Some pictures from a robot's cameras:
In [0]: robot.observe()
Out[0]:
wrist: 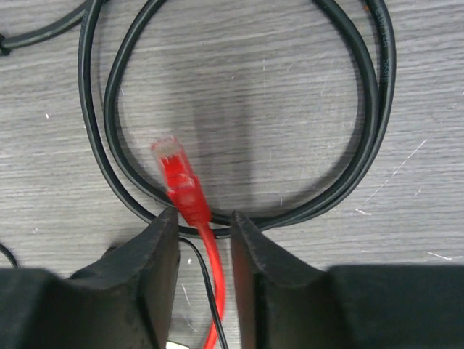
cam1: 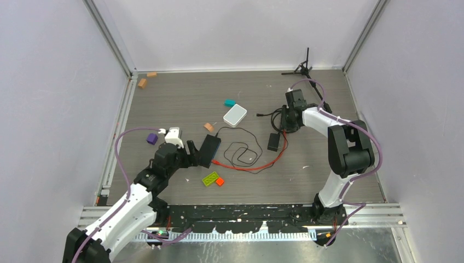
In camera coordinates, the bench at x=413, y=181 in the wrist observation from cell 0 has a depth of 154mm.
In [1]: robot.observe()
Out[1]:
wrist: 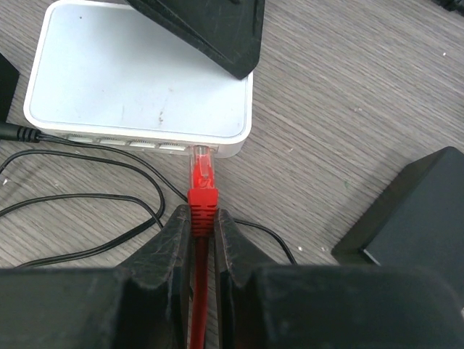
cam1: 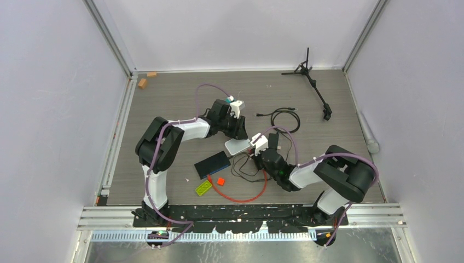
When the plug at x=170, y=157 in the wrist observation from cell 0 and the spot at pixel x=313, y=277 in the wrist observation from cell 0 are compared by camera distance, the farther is the plug at x=170, y=157 in the wrist observation from cell 0.
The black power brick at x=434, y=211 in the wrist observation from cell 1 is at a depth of 140mm.
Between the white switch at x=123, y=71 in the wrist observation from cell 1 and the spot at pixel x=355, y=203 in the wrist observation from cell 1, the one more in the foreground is the white switch at x=123, y=71 in the wrist observation from cell 1.
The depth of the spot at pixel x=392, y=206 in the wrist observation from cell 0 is 159mm.
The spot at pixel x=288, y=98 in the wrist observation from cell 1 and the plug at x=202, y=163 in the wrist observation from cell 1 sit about 71mm from each other.
